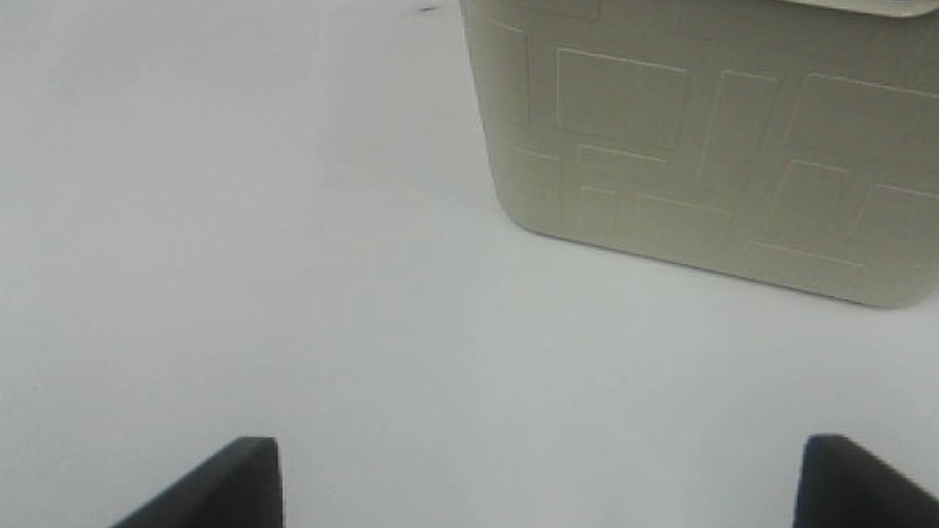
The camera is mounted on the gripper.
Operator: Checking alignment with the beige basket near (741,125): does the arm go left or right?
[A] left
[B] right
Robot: [B]
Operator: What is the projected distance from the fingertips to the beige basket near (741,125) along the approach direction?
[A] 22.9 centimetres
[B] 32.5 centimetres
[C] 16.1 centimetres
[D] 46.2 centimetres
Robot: [C]
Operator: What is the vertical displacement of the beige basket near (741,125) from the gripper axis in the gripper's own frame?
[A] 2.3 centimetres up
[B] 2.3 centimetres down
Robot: [A]
